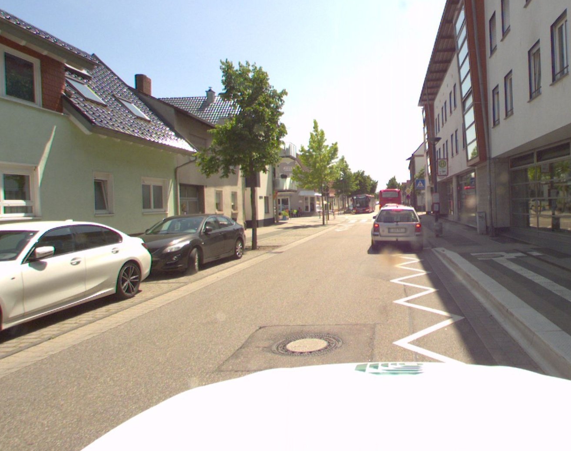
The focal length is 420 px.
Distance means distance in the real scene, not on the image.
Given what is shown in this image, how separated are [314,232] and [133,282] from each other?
679 inches

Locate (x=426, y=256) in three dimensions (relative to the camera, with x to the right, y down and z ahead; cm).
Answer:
(397, 88, 1129)

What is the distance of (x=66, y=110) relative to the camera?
14292 millimetres

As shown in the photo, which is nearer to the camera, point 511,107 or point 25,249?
point 25,249

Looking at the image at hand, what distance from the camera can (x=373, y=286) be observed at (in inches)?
301

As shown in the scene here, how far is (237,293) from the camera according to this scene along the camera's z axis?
26.4ft

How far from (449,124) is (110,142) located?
20040 millimetres

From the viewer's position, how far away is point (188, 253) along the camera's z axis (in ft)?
35.2

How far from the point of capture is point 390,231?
41.9 feet

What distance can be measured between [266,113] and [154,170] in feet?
18.2

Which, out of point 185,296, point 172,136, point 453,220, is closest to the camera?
point 185,296

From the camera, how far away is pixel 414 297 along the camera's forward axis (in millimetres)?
6559

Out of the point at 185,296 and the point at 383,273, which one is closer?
the point at 185,296

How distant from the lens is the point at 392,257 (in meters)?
11.5

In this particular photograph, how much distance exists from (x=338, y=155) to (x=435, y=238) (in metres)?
19.2

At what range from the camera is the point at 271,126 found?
16.7 metres

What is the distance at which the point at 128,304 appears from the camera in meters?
7.93

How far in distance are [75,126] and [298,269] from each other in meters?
8.85

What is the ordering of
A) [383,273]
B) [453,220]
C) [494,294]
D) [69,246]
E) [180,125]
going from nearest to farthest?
[494,294], [69,246], [383,273], [180,125], [453,220]

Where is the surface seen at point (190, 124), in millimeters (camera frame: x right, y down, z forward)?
(-4430, -4998, 22435)

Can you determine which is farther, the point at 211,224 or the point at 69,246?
the point at 211,224

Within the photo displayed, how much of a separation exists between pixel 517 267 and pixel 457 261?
4.97 ft

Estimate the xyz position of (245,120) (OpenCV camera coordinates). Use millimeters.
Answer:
(-1284, -3771, 15780)
